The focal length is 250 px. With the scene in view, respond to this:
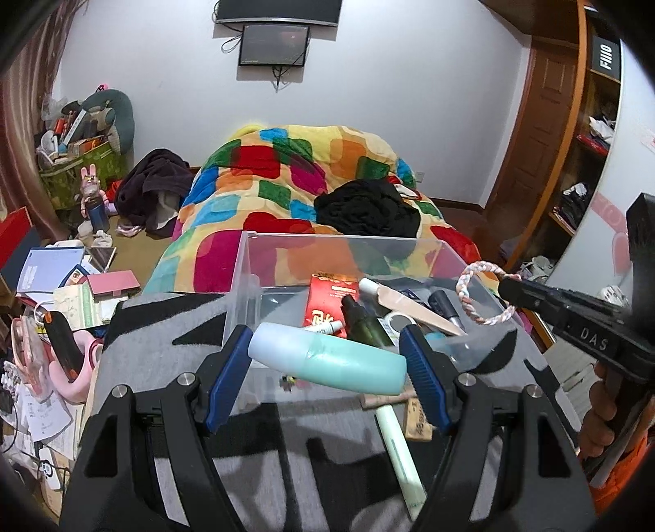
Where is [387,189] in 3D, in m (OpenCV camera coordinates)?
(0.203, -0.253, 0.811)

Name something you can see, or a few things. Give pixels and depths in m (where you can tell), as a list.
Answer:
- grey striped blanket (163, 335): 0.209 m
- clear bin (245, 262)
- pale green tube (398, 455): 0.144 m
- mint bottle (327, 365): 0.098 m
- red packet (331, 300): 0.267 m

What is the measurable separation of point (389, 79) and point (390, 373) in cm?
186.7

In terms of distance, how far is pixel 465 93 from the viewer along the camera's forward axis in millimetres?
1446

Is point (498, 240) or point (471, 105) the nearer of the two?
point (471, 105)

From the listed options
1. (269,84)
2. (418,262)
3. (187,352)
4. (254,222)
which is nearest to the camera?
(187,352)

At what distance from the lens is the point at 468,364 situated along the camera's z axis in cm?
21.8

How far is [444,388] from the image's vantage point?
0.217 ft

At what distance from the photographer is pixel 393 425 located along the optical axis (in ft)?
0.545

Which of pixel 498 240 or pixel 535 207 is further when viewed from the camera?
pixel 498 240

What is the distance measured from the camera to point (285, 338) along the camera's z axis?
0.349 feet

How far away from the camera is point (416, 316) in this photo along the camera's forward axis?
25.9 centimetres

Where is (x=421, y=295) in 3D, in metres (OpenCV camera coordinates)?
(0.129, 0.043, 0.329)

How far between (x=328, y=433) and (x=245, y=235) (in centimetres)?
20.6

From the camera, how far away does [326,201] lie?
73.5 centimetres

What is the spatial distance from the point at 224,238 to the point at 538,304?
1.578 ft

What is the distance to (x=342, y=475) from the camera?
0.138m

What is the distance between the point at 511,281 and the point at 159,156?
1.109 m
